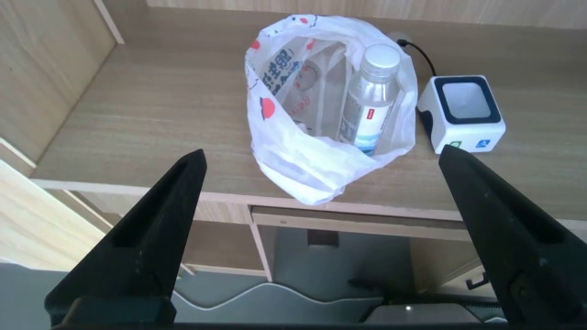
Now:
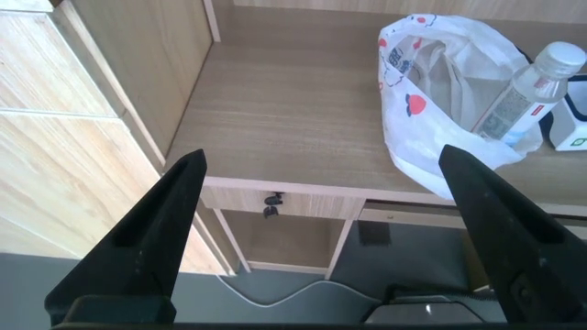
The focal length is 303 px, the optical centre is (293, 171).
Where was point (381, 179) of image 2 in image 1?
[249, 184]
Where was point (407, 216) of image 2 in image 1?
[299, 221]
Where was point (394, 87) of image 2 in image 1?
[252, 90]
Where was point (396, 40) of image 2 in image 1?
[282, 41]
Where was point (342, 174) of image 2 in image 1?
[210, 179]
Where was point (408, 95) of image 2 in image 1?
[261, 99]
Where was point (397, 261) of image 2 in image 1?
[343, 263]
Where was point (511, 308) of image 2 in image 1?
on the gripper
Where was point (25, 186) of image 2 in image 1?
out of view
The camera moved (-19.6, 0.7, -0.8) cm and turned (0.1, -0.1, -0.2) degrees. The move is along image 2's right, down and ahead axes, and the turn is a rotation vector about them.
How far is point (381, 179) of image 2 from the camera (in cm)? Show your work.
In image 1: (249, 184)
Lens distortion: small
With the camera's turn undone = (249, 184) rotated by (-0.1, 0.1, 0.2) degrees = (249, 184)
Disparity in x = 249 - 381 = -132 px
Pixels from centre = 249 - 293 = -44 px
Depth = (focal length * move right - pixels from centre * move ahead) / disparity = (303 * (-19.6) - (-44) * (-0.8)) / (-132) = (-5938.8 - 35.2) / (-132) = -5974 / (-132) = 45.3 cm
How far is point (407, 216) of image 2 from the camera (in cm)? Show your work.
In image 1: (299, 221)
Lens distortion: small
With the camera's turn undone = (299, 221) rotated by (-0.1, 0.1, 0.2) degrees = (299, 222)
Disparity in x = 299 - 407 = -108 px
Pixels from centre = 299 - 293 = 6 px
Depth = (focal length * move right - pixels from centre * move ahead) / disparity = (303 * (-19.6) - 6 * (-0.8)) / (-108) = (-5938.8 - (-4.8)) / (-108) = -5934 / (-108) = 54.9 cm
